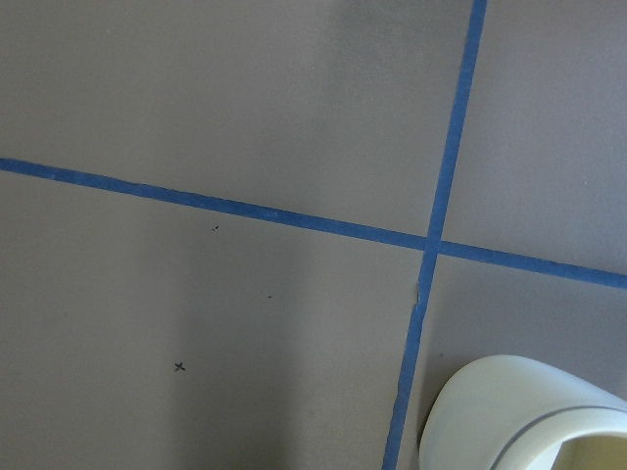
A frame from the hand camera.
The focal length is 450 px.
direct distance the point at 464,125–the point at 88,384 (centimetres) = 34.0
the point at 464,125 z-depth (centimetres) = 33.1
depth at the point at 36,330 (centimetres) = 34.2
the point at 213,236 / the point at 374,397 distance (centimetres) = 16.9
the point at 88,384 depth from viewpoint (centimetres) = 34.1
